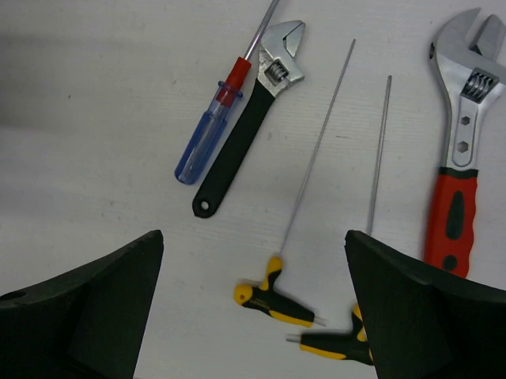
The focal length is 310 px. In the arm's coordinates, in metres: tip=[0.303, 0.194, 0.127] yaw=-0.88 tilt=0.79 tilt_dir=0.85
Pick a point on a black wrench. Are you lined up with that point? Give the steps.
Black wrench: at (242, 134)
Spot straight below the gripper: (277, 207)
Error right in the picture ≈ -0.030 m
Error up in the picture ≈ 0.065 m
Picture right, in the arm's axes = (cos(yaw), sin(yaw)) = (cos(-0.88), sin(-0.88)) = (0.637, -0.771)
Picture up, in the arm's axes = (-sin(yaw), cos(yaw)) = (0.771, 0.637)
Move = error right * picture right + error up * picture up = -0.030 * (0.637, -0.771) + 0.065 * (0.771, 0.637) = (0.031, 0.065) m
Goal = tip + move = (0.303, 0.194) + (0.031, 0.065) = (0.334, 0.259) m
Distance to move = sqrt(0.031^2 + 0.065^2) = 0.072 m
Lined up (within 0.02 m)? 0.072 >= 0.02, so no
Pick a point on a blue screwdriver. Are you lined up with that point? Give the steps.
Blue screwdriver: at (207, 138)
Spot straight below the gripper: (277, 207)
Error right in the picture ≈ -0.059 m
Error up in the picture ≈ 0.062 m
Picture right, in the arm's axes = (cos(yaw), sin(yaw)) = (cos(-0.88), sin(-0.88)) = (0.637, -0.771)
Picture up, in the arm's axes = (-sin(yaw), cos(yaw)) = (0.771, 0.637)
Move = error right * picture right + error up * picture up = -0.059 * (0.637, -0.771) + 0.062 * (0.771, 0.637) = (0.010, 0.085) m
Goal = tip + move = (0.303, 0.194) + (0.010, 0.085) = (0.313, 0.279) m
Distance to move = sqrt(0.010^2 + 0.085^2) = 0.086 m
Lined up (within 0.02 m)? 0.086 >= 0.02, so no
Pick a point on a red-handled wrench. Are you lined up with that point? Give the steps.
Red-handled wrench: at (458, 181)
Spot straight below the gripper: (277, 207)
Error right in the picture ≈ 0.147 m
Error up in the picture ≈ 0.022 m
Picture right, in the arm's axes = (cos(yaw), sin(yaw)) = (cos(-0.88), sin(-0.88)) = (0.637, -0.771)
Picture up, in the arm's axes = (-sin(yaw), cos(yaw)) = (0.771, 0.637)
Move = error right * picture right + error up * picture up = 0.147 * (0.637, -0.771) + 0.022 * (0.771, 0.637) = (0.111, -0.099) m
Goal = tip + move = (0.303, 0.194) + (0.111, -0.099) = (0.414, 0.095) m
Distance to move = sqrt(0.111^2 + (-0.099)^2) = 0.149 m
Lined up (within 0.02 m)? 0.149 >= 0.02, so no
